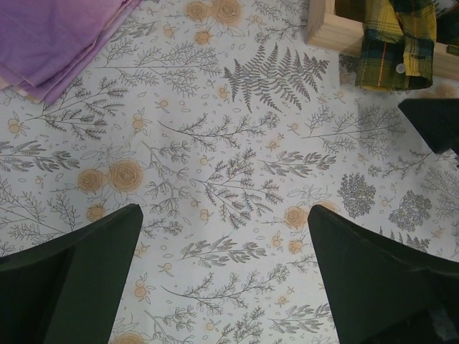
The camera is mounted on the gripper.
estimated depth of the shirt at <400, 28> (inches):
13.8
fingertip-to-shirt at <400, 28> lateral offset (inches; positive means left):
-8.7
